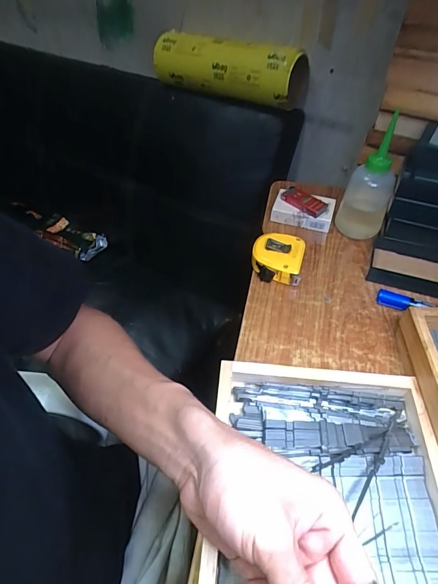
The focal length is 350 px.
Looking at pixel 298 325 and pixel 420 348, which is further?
pixel 298 325

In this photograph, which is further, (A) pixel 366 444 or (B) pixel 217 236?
(B) pixel 217 236

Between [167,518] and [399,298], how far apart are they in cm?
40.8

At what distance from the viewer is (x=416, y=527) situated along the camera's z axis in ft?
0.918

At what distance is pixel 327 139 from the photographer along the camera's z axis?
0.723 metres

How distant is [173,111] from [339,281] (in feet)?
2.046

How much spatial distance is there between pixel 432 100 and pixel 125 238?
867 millimetres

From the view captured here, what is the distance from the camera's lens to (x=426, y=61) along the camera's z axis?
420mm

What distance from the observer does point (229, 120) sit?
0.781 meters

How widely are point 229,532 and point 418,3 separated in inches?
20.63

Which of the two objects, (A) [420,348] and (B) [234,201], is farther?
(B) [234,201]

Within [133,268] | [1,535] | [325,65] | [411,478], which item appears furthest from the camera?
[133,268]

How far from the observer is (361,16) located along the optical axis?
58.1 centimetres

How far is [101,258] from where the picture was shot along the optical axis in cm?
114.9

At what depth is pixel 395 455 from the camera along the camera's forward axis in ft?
1.014

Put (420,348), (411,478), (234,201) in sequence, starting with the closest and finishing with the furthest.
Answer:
1. (411,478)
2. (420,348)
3. (234,201)

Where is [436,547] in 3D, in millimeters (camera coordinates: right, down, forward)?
(168, 197, 272)

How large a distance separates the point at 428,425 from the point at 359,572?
16.7 centimetres

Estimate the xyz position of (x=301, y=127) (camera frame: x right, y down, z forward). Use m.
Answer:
(0.166, -0.330, 0.705)

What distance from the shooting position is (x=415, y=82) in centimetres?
43.2

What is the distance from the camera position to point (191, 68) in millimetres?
748

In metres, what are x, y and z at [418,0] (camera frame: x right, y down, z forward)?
(0.214, -0.313, 0.378)

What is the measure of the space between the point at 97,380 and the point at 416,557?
28.6 centimetres
